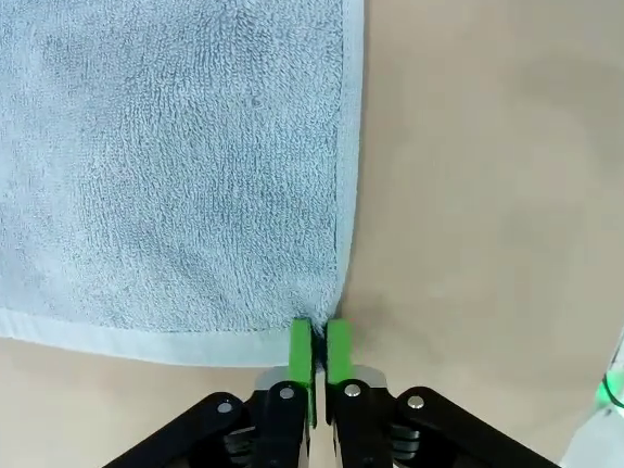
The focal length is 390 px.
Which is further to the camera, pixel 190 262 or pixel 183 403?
pixel 183 403

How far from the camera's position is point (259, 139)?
0.135 meters

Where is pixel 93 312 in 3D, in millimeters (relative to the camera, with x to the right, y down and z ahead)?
(-98, 35, 157)

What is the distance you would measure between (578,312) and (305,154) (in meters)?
0.148

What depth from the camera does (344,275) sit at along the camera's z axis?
0.495 ft

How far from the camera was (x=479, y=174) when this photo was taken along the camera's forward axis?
0.138 meters

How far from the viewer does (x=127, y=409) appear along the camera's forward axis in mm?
175

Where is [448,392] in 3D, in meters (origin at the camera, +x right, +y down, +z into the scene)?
(0.065, 0.076, 0.170)

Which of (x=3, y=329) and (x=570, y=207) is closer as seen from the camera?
(x=570, y=207)

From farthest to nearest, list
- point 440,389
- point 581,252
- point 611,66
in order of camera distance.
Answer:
point 440,389 → point 581,252 → point 611,66

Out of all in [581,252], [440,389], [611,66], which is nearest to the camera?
[611,66]

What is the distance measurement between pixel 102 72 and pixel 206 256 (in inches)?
3.26

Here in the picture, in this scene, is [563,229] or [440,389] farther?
[440,389]

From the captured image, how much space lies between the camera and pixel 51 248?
0.484ft

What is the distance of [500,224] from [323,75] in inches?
3.49

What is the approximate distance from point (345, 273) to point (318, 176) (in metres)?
0.039

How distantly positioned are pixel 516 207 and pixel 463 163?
0.098 ft

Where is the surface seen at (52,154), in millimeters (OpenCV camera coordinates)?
(-106, -32, 135)

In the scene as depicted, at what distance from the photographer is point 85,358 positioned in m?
0.165

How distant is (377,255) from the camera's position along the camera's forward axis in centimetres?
14.8

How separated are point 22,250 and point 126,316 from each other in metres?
0.061

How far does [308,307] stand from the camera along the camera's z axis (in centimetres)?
15.5

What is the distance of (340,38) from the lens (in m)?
0.124
